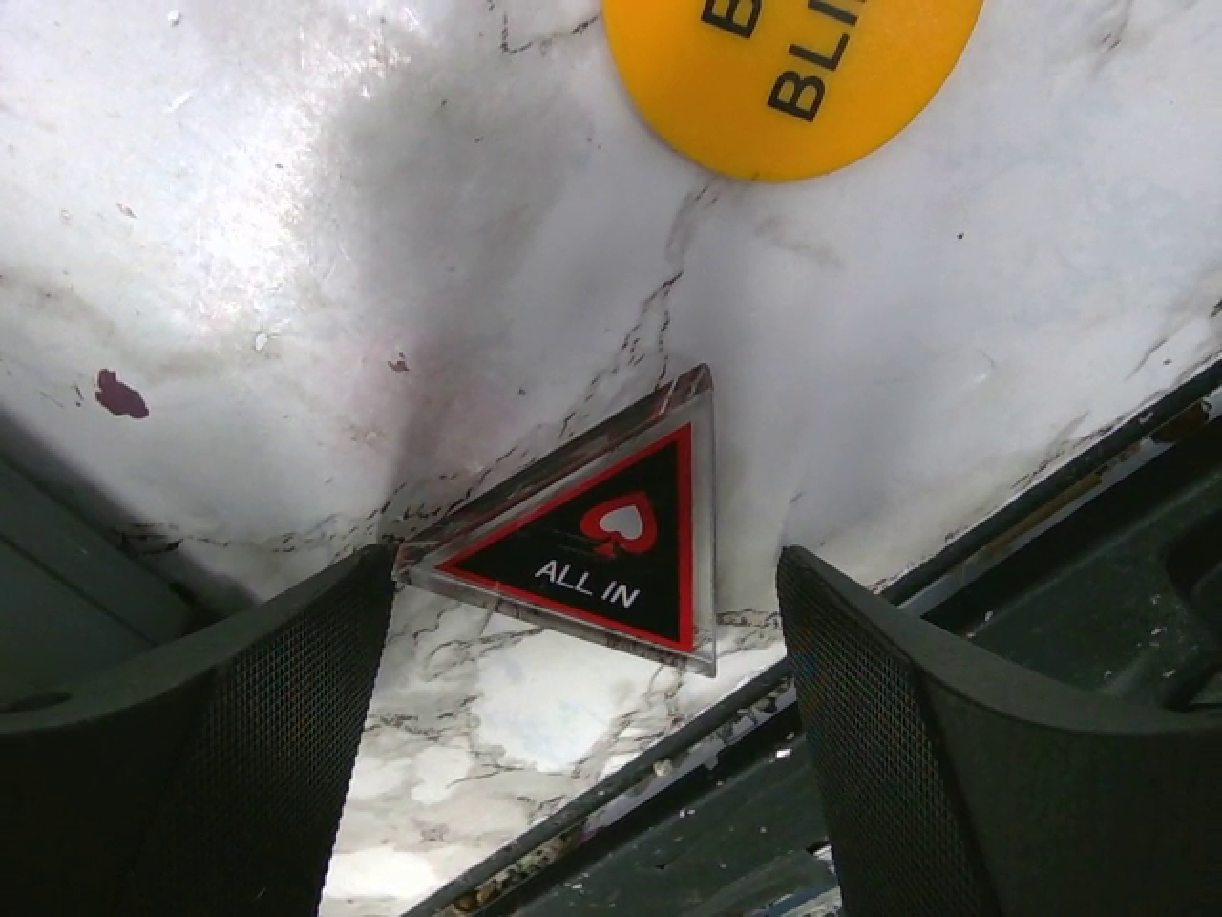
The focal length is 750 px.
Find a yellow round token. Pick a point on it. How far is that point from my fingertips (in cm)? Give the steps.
Where the fingertips would meet: pixel (583, 562), depth ≈ 14.9 cm
Yellow round token: pixel (793, 77), depth ≈ 10.0 cm
Forward = object depth − fingertip depth = 10.0 − 14.9 = -4.9 cm
Right of the fingertips ≈ 3.0 cm
Down from the fingertips ≈ -7.1 cm
Straight-line distance = √(forward² + right² + down²) = √((-4.9)² + 3.0² + (-7.1)²) = 9.1 cm
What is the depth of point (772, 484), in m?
0.143
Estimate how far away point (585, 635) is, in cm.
15.9
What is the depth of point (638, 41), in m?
0.098
